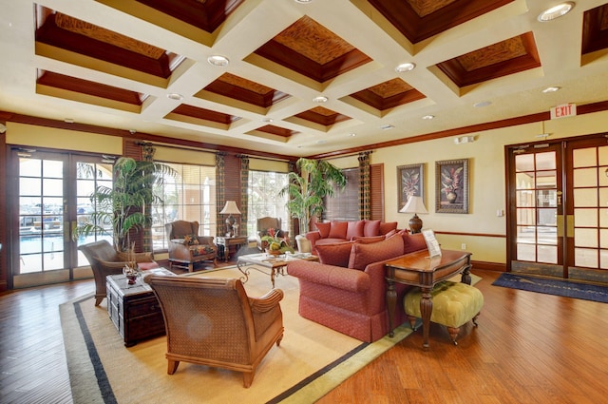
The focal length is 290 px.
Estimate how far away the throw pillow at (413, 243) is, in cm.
367.8
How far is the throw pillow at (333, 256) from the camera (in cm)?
306.4
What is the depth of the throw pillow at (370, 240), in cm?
325.0
